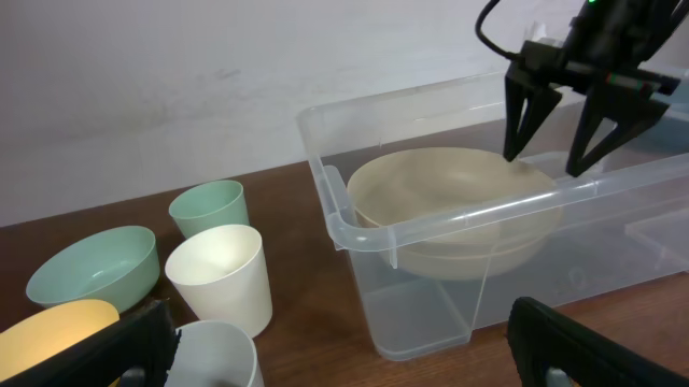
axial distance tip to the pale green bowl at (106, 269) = 26 cm
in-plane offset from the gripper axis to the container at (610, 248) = 20 cm right, 8 cm down
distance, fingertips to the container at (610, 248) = 26 cm
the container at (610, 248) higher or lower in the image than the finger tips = higher
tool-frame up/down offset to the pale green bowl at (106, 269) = 19 cm down
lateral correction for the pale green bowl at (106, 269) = left
